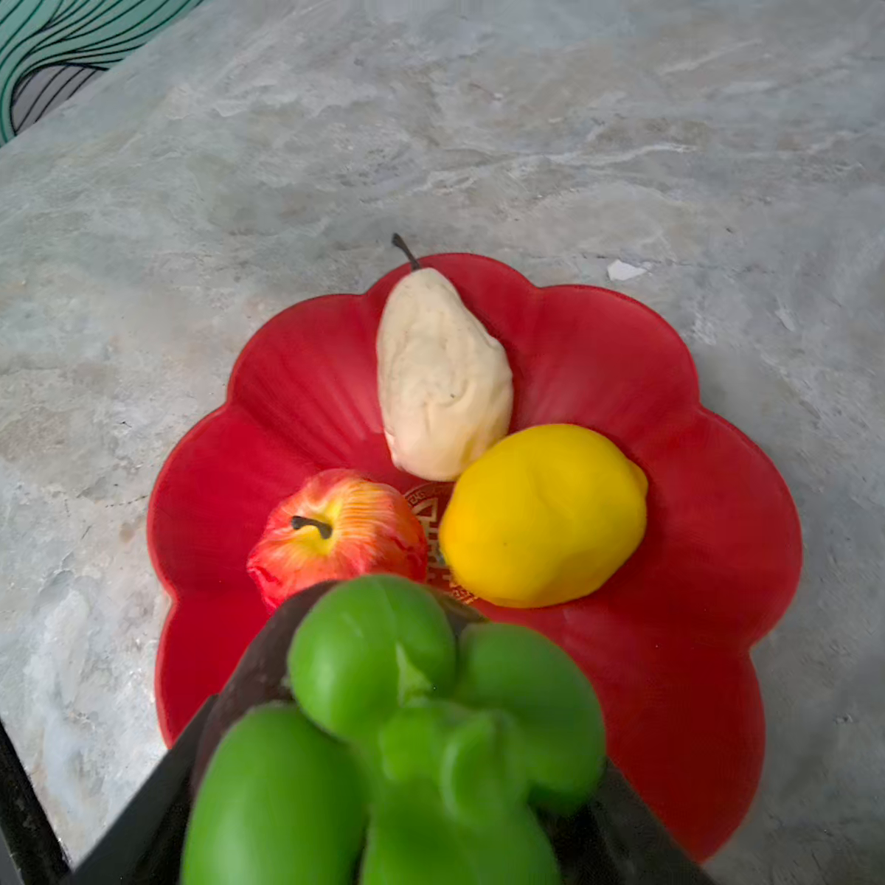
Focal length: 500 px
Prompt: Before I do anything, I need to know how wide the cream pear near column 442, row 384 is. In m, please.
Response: 0.06 meters

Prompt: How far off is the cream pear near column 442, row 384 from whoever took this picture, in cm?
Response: 21 centimeters

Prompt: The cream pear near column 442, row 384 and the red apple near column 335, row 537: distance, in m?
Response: 0.08 meters

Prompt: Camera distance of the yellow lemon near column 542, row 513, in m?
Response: 0.18 meters

